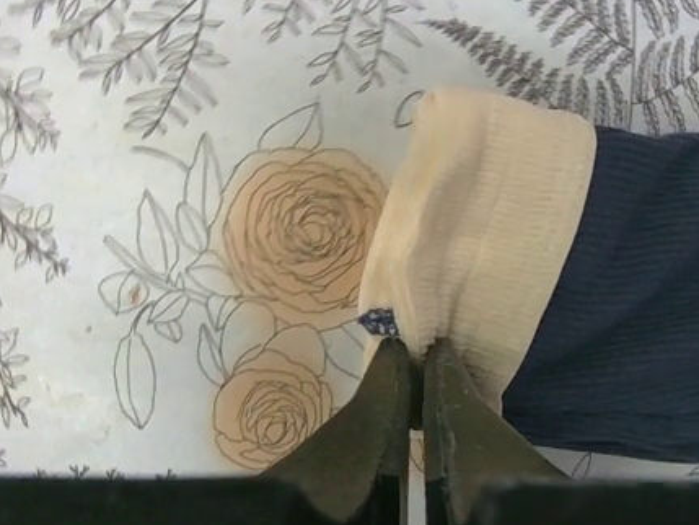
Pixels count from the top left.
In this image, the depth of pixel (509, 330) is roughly 14 cm.
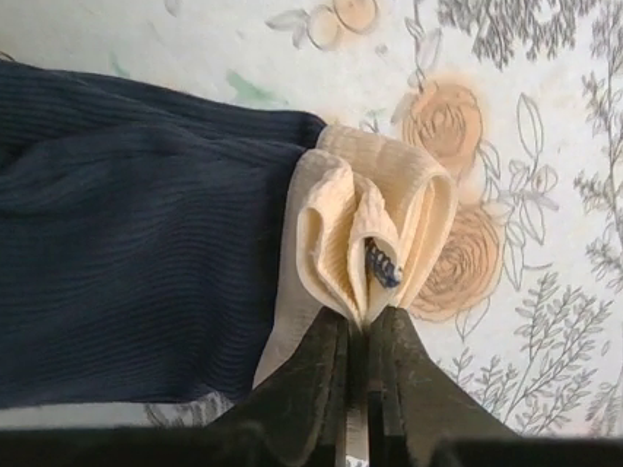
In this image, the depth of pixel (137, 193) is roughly 14 cm.
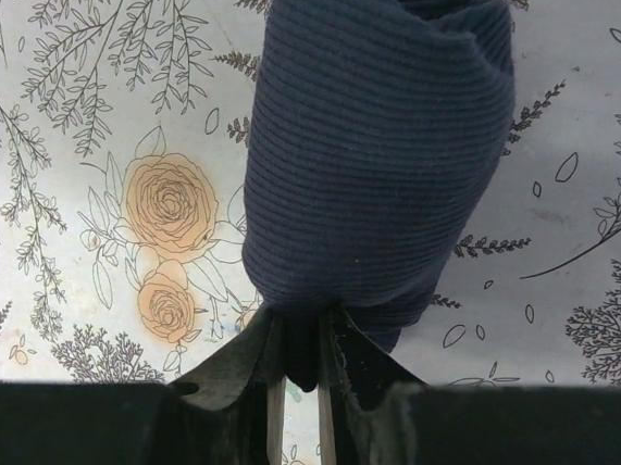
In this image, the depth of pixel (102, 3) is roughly 16 cm.
